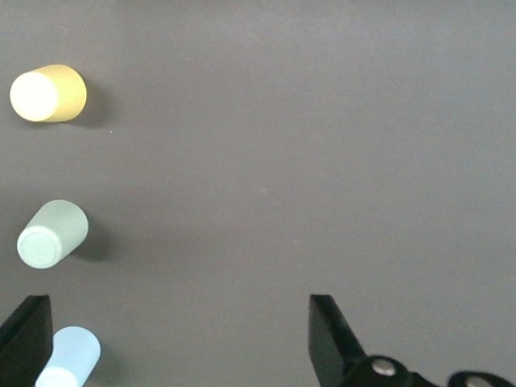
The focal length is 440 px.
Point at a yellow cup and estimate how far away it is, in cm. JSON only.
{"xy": [47, 94], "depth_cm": 49.9}
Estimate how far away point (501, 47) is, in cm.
56.7
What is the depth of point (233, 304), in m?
0.641
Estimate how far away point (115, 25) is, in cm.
56.7
